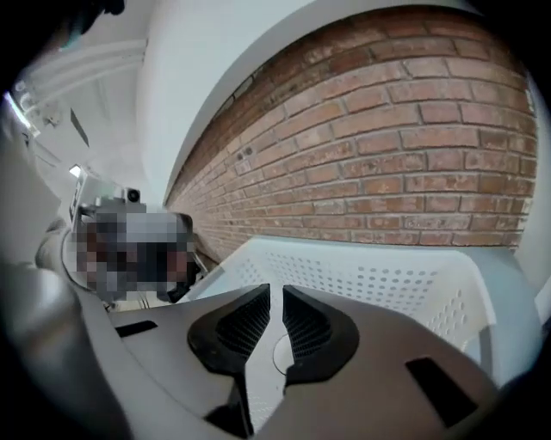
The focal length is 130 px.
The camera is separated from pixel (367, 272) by 14.3 centimetres.
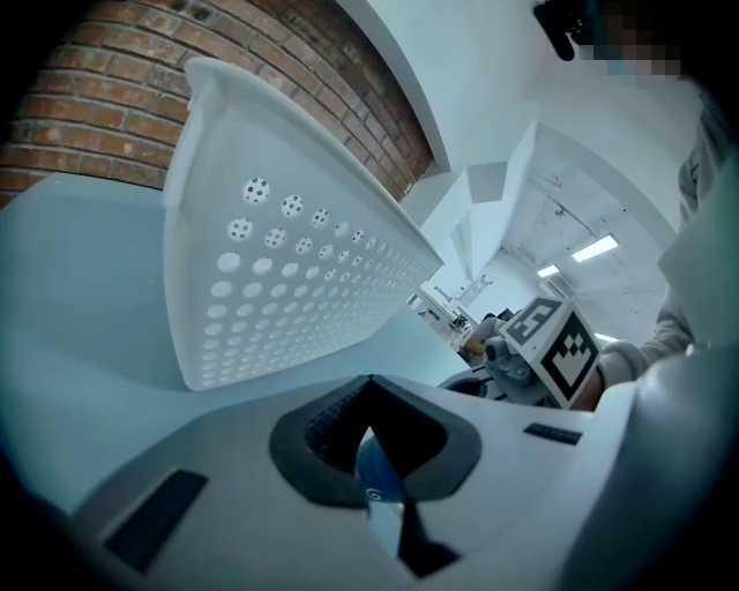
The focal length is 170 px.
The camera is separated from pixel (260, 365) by 14.7 centimetres.
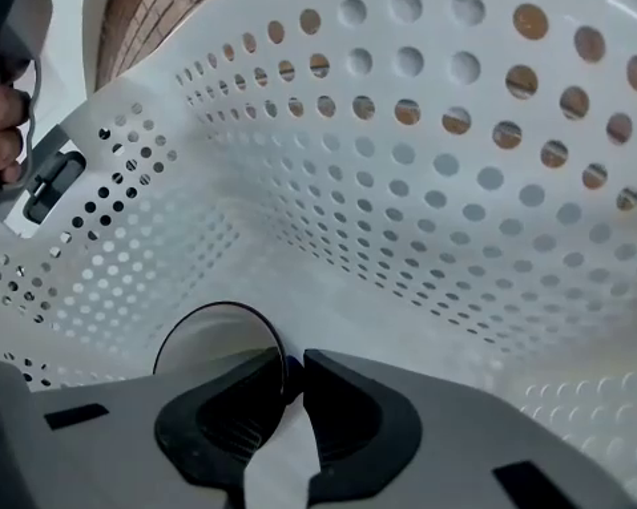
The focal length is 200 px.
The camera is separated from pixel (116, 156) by 9.7 centimetres.
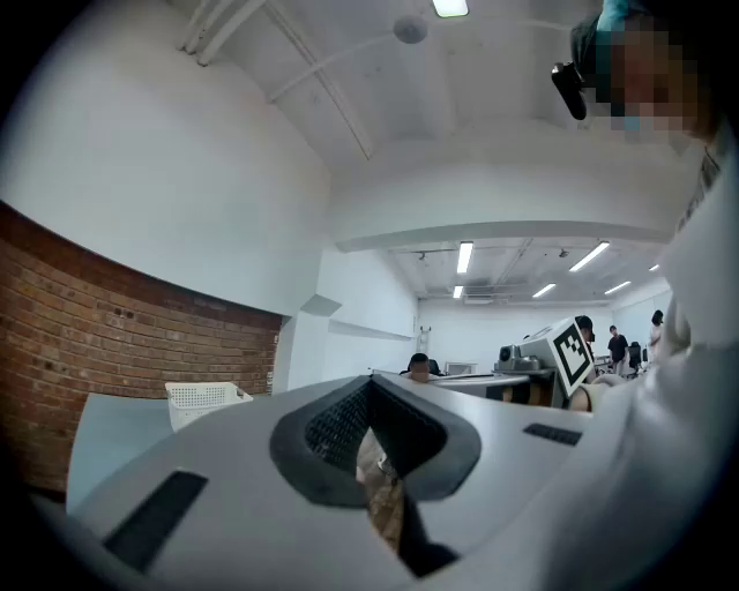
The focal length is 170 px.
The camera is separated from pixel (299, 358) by 134.8 centimetres.
